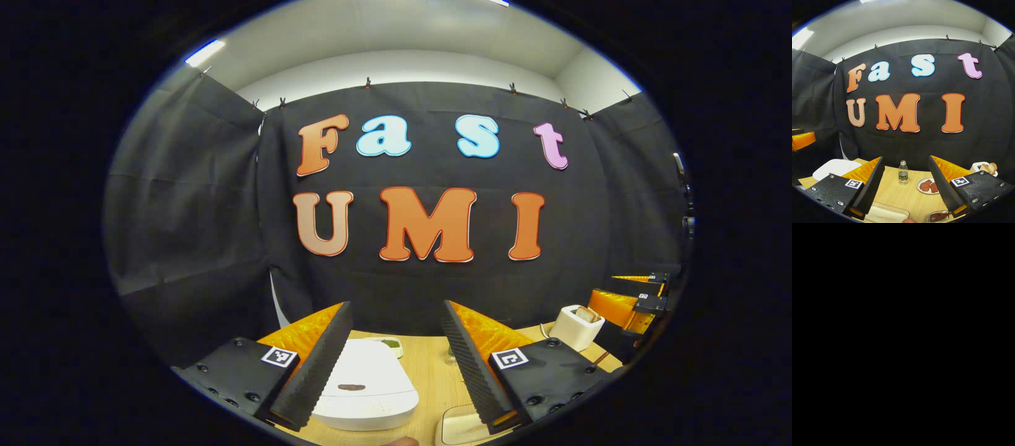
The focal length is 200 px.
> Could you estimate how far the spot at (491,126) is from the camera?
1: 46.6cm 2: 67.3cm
2: 67.3cm
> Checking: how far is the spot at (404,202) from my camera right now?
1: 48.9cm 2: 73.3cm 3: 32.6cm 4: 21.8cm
2: 73.3cm
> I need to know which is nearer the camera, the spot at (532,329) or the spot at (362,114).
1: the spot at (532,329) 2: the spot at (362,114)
1: the spot at (532,329)
